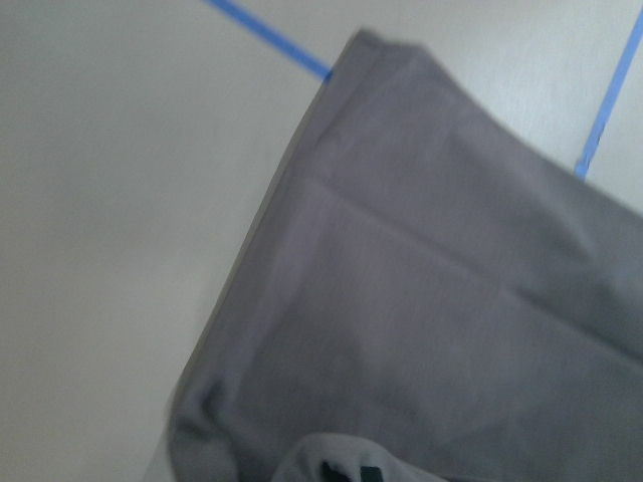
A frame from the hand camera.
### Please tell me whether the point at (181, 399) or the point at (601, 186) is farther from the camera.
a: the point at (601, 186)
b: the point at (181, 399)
a: the point at (601, 186)

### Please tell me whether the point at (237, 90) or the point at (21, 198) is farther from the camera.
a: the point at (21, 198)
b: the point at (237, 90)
b: the point at (237, 90)

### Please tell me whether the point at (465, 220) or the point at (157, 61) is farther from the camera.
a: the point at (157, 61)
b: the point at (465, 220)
b: the point at (465, 220)

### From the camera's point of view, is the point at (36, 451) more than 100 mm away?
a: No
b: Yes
b: Yes

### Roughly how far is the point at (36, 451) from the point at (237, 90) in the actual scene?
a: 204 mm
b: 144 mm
a: 204 mm

